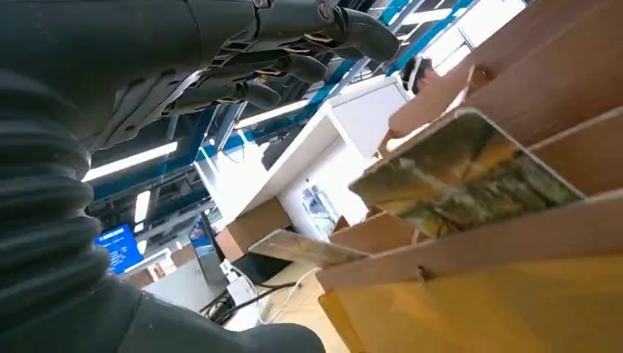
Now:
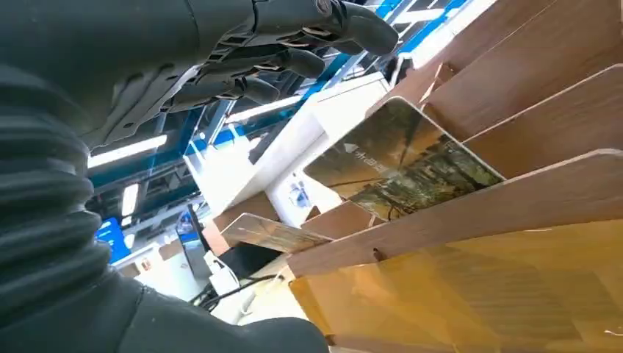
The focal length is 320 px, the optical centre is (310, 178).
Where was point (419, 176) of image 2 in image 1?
[481, 193]
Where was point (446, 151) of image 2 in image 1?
[518, 167]
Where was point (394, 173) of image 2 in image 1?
[452, 189]
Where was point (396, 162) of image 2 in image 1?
[457, 179]
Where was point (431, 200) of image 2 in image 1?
[491, 217]
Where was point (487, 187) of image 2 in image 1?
[562, 205]
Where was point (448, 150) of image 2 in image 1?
[521, 166]
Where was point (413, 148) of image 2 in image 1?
[479, 164]
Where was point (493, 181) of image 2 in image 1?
[569, 198]
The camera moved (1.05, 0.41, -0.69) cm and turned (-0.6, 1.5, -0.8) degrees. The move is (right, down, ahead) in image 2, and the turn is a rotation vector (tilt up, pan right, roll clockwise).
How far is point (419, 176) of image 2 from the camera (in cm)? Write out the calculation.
Same point in image 1: (481, 193)
Lens distortion: small
Corrected for the turn = (481, 193) rotated by (0.6, -1.5, 0.8) degrees = (470, 192)
Shift in x = 470 - 419 = 51 px
Pixels from centre = 470 - 310 = 160 px
Depth = (focal length * move right - pixels from centre * move ahead) / shift = (320 * 1.05 - 160 * (-0.69)) / 51 = (336 - (-110.4)) / 51 = 446.4 / 51 = 8.8 cm
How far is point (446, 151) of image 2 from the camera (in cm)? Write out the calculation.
Same point in image 1: (518, 167)
Lens distortion: small
Corrected for the turn = (518, 167) rotated by (0.6, -1.5, 0.8) degrees = (507, 167)
Shift in x = 507 - 446 = 61 px
Pixels from centre = 507 - 310 = 197 px
Depth = (focal length * move right - pixels from centre * move ahead) / shift = (320 * 1.05 - 197 * (-0.69)) / 61 = (336 - (-135.93)) / 61 = 471.93 / 61 = 7.7 cm
